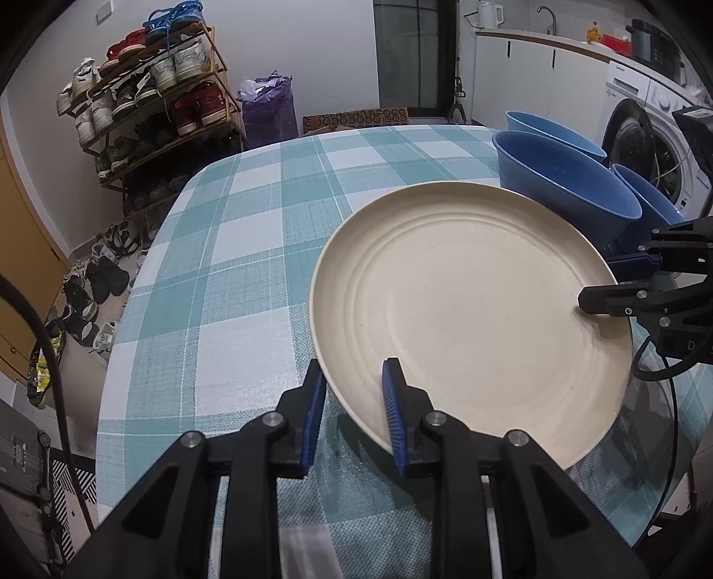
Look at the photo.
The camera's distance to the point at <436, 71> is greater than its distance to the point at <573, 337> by 128.6 centimetres.
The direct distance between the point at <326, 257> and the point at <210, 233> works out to 20.3 centimetres.
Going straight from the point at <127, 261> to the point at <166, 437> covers 134.2 centimetres.
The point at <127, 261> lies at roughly 99.8 centimetres from the camera.
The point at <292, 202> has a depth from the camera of 29.9 centimetres.
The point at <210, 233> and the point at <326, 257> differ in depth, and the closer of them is the point at <326, 257>.
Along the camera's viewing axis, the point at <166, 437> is 13.5 centimetres out.
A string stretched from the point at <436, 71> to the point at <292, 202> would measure 199.9 centimetres.
